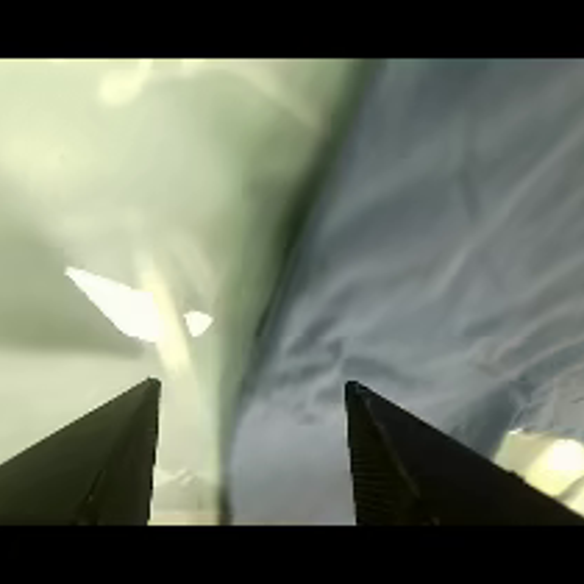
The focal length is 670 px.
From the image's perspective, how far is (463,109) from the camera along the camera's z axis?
0.177 meters

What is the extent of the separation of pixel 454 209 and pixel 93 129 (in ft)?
0.397

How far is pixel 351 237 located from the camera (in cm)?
18.8

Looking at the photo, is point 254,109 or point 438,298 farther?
point 438,298

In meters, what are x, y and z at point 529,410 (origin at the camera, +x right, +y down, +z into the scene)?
(0.137, 0.068, 0.391)

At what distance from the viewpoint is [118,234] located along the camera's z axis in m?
0.142

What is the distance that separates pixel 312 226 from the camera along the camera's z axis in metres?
0.176

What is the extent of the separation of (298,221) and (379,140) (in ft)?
0.093

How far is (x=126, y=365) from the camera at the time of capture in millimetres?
173

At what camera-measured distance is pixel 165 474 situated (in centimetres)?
22.1

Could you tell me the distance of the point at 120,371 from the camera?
0.568 ft

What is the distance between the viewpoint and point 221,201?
0.500ft

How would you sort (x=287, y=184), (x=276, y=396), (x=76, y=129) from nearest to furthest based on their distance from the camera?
(x=76, y=129)
(x=287, y=184)
(x=276, y=396)

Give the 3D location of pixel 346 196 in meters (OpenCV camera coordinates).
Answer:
(0.014, -0.025, 0.175)

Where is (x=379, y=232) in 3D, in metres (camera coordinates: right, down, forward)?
(0.025, -0.017, 0.194)

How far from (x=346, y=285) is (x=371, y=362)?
0.053 m

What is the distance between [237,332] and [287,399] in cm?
5.1

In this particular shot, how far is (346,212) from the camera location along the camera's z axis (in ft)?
0.590

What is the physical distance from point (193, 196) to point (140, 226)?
1.3 cm

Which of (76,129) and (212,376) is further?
(212,376)

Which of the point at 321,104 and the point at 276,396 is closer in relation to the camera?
the point at 321,104

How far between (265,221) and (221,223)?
1.3 centimetres

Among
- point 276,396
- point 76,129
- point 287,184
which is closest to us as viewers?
point 76,129
